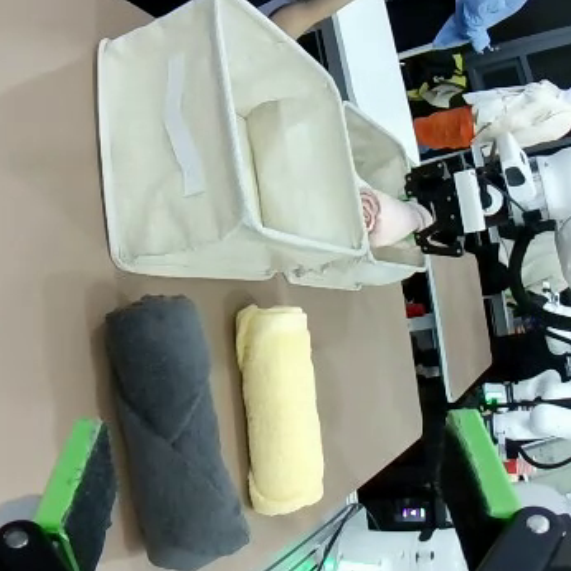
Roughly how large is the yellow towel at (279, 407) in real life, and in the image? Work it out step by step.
Actual span ≈ 20.7 cm
Opposite edges: (270, 309), (289, 512)
Apparent span = √((289 - 270)² + (512 - 309)²) = 204 px
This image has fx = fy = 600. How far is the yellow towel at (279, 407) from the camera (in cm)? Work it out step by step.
Distance from the camera = focal length × actual span / apparent span = 600 × 20.7 / 204 = 60.9 cm
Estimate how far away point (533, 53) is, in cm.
430.1
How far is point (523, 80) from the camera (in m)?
4.343
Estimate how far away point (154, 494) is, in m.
0.415
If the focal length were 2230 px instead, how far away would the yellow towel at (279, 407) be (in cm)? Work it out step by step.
Distance from the camera = focal length × actual span / apparent span = 2230 × 20.7 / 204 = 226.3 cm
